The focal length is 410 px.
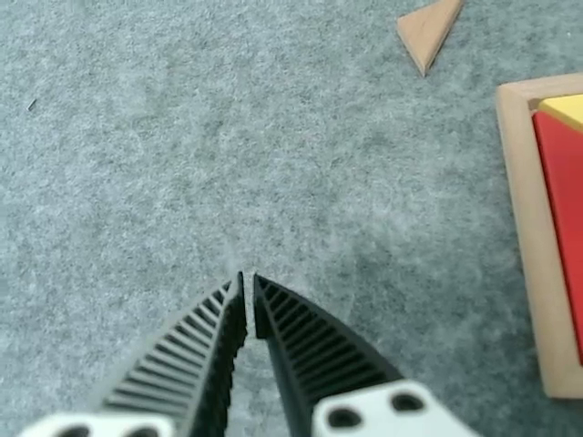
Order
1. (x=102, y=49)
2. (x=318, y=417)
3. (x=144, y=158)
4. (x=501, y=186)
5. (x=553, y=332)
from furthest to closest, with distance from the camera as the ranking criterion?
(x=102, y=49) > (x=144, y=158) > (x=501, y=186) > (x=553, y=332) > (x=318, y=417)

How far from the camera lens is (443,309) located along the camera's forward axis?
163 mm

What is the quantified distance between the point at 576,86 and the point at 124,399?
19.6cm

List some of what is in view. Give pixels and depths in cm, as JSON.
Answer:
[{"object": "tan wooden triangle", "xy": [431, 27], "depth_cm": 19.8}, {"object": "square wooden tray", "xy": [524, 227], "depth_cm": 16.0}]

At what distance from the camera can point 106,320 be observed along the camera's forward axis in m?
0.212

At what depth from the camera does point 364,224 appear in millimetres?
184

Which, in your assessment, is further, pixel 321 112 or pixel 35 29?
pixel 35 29

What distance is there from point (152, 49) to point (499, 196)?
22.5cm

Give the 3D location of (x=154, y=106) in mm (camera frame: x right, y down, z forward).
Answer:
(-83, -70, 251)

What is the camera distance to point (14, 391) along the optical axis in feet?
0.707

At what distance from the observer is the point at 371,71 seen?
0.209m

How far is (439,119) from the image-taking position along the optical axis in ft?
0.621

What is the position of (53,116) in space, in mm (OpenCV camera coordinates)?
(-160, -70, 278)

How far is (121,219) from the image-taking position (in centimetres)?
23.0

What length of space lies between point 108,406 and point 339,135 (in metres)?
0.158

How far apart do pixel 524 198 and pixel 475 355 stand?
64 millimetres

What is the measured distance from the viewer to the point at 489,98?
18.6 centimetres

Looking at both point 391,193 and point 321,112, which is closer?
point 391,193
